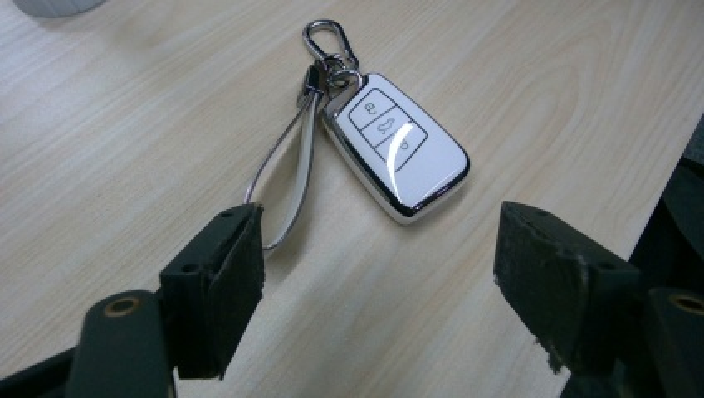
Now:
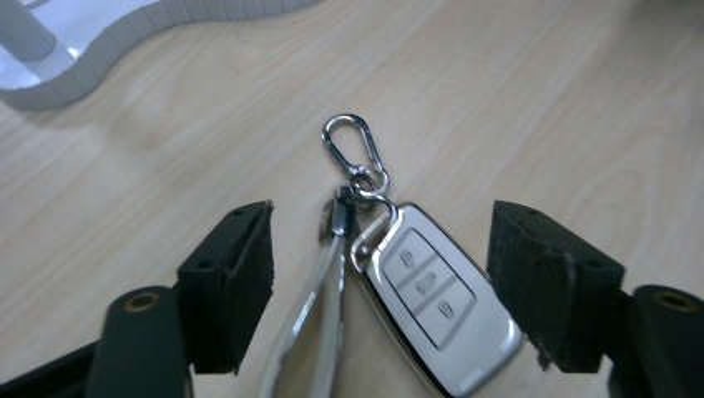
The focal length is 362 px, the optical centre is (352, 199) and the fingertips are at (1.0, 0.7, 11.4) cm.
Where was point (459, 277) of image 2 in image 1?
[415, 122]
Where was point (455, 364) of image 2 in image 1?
[409, 181]
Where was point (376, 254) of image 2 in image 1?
[344, 108]
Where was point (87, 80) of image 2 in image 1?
out of view
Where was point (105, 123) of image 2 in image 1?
[112, 27]
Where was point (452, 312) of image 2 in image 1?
[407, 145]
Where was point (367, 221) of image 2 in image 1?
[339, 92]
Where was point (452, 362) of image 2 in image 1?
[406, 179]
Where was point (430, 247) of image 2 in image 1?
[391, 101]
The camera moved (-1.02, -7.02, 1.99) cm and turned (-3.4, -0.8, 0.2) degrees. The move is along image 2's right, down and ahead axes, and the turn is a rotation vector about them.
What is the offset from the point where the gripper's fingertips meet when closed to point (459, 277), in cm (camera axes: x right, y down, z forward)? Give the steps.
Match in image 1: (415, 122)
Lens distortion: small
Corrected for the turn = (415, 122) rotated by (3.4, 0.8, -0.2) degrees = (421, 99)
Parallax in y = 99 - 277 = -178 px
Pixels from centre = 99 - 199 = -100 px
Depth = (focal length × move down - pixels from centre × move ahead) / parallax = (362 × (-7.02) - (-100) × 1.99) / (-178) = (-2541.24 - (-199)) / (-178) = -2342.24 / (-178) = 13.2 cm
Right of the camera = (x - centre x) × depth / focal length = (459 - 352) × 13.2 / 362 = 3.9 cm
Down from the camera = (y - centre y) × depth / focal length = (277 - 199) × 13.2 / 362 = 2.8 cm
Offset = (right, down, depth) - fingertips = (3.9, 2.8, 13.2) - (1.0, 0.7, 11.4) = (2.9, 2.1, 1.8) cm
Would the fingertips close on that exact spot? no
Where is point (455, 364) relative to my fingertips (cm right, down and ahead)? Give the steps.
Match in image 1: (409, 181)
Lens distortion: small
Corrected for the turn = (409, 181) rotated by (3.4, 0.8, -0.2) degrees = (414, 159)
Parallax in y = 159 - 364 = -205 px
Pixels from centre = 159 - 199 = -40 px
Depth = (focal length × move down - pixels from centre × move ahead) / parallax = (362 × (-7.02) - (-40) × 1.99) / (-205) = (-2541.24 - (-79.6)) / (-205) = -2461.64 / (-205) = 12.0 cm
Right of the camera = (x - centre x) × depth / focal length = (455 - 352) × 12.0 / 362 = 3.4 cm
Down from the camera = (y - centre y) × depth / focal length = (364 - 199) × 12.0 / 362 = 5.5 cm
Offset = (right, down, depth) - fingertips = (3.4, 5.5, 12.0) - (1.0, 0.7, 11.4) = (2.4, 4.8, 0.6) cm
Would the fingertips close on that exact spot? no
